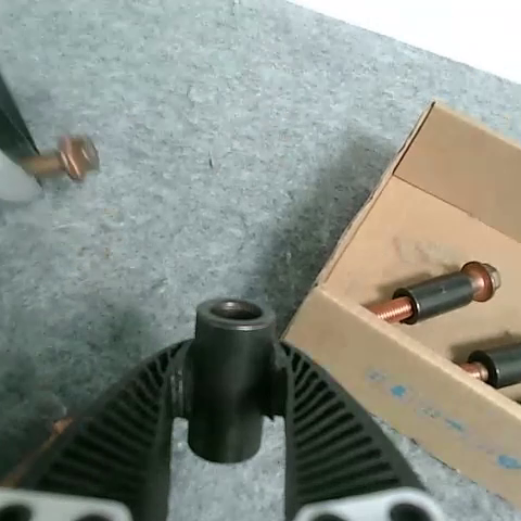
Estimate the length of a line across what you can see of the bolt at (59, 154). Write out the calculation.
Actual size ≈ 1.4 cm
Opposite edges: (58, 172), (61, 137)
Size in the image = sqrt((61 - 58)^2 + (172 - 137)^2) = 35 px
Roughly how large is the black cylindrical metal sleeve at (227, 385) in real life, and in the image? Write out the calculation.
Actual size ≈ 3.9 cm
Opposite edges: (220, 462), (236, 300)
Size in the image = sqrt((236 - 220)^2 + (462 - 300)^2) = 163 px
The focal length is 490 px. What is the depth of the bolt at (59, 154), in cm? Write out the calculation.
Depth = focal length * actual size / size in the image = 490 * 1.4 / 35 = 19.6 cm
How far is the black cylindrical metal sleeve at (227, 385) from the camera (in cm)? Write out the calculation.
Depth = focal length * actual size / size in the image = 490 * 3.9 / 163 = 11.7 cm
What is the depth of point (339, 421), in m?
0.096
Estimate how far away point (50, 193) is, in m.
0.228
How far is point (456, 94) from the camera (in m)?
0.359
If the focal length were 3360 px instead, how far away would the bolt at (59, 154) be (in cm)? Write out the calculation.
Depth = focal length * actual size / size in the image = 3360 * 1.4 / 35 = 134.4 cm
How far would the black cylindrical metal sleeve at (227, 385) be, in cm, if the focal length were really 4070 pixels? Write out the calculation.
Depth = focal length * actual size / size in the image = 4070 * 3.9 / 163 = 97.4 cm
